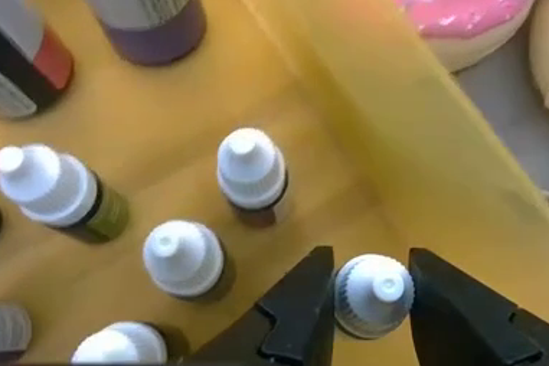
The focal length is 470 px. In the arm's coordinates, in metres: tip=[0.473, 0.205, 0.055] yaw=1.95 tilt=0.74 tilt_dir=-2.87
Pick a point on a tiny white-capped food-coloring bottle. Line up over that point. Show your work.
Tiny white-capped food-coloring bottle: at (375, 294)
Spot straight below the gripper: (379, 272)
Error right in the image ≈ -0.004 m
Error up in the image ≈ -0.008 m
Image right, in the arm's axes = (cos(yaw), sin(yaw)) = (cos(1.95), sin(1.95)) = (-0.370, 0.929)
Image up, in the arm's axes = (-sin(yaw), cos(yaw)) = (-0.929, -0.370)
Move = error right * image right + error up * image up = -0.004 * (-0.370, 0.929) + (-0.008) * (-0.929, -0.370) = (0.009, -0.001) m
New position = tip + move = (0.473, 0.205) + (0.009, -0.001) = (0.482, 0.204) m
Distance to move = sqrt(0.009^2 + (-0.001)^2) = 0.009 m
Lined up to begin with (within 0.02 m)? 0.009 < 0.02, so yes
